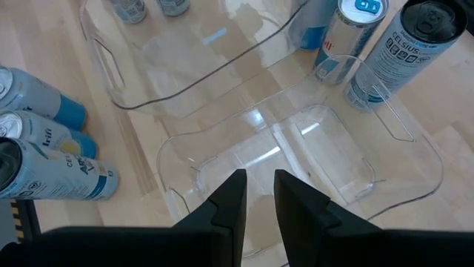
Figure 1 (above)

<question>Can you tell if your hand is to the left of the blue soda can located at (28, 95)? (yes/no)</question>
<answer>No</answer>
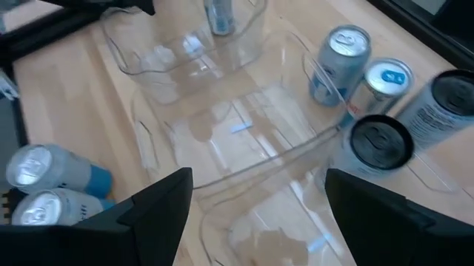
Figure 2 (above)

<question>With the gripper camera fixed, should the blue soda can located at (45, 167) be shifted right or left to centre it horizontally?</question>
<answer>right</answer>
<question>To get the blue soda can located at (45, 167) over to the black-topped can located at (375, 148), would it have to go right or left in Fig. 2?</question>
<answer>right</answer>
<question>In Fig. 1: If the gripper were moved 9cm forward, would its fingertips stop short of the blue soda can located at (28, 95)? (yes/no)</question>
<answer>Yes</answer>
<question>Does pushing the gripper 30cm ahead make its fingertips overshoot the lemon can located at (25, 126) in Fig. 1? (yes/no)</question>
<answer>Yes</answer>
